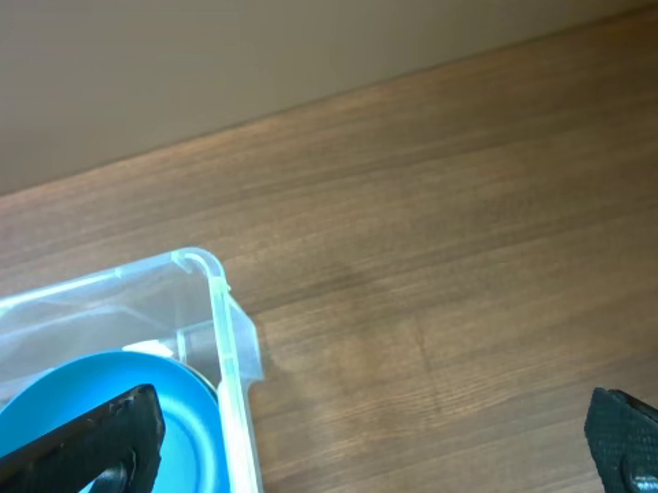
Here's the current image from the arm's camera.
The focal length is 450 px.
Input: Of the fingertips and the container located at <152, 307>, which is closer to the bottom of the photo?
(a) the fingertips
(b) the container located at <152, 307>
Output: a
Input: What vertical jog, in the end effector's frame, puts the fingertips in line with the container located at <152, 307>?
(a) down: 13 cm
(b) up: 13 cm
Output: a
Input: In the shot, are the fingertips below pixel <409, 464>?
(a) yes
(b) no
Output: b
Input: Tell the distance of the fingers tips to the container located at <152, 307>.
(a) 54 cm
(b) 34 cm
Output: b
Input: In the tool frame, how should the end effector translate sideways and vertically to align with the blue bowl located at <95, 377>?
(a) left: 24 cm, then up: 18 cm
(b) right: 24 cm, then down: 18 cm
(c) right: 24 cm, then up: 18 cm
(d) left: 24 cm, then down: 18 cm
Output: d
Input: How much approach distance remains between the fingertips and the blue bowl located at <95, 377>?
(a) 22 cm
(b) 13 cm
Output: a
